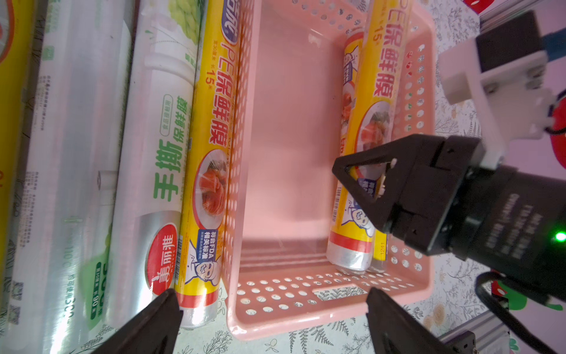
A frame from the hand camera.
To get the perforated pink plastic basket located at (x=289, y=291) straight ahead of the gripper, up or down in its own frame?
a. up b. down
b. down
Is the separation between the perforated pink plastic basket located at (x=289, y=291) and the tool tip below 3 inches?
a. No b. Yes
a. No
